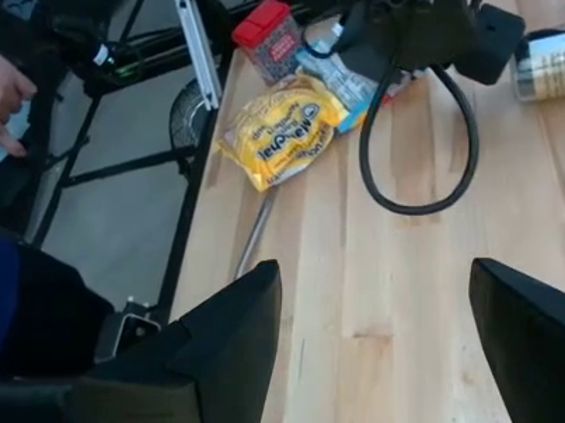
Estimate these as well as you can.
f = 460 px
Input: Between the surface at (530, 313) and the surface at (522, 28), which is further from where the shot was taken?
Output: surface at (522, 28)
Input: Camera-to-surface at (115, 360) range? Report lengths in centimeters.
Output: 6.6
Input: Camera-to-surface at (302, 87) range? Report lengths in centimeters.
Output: 48.1
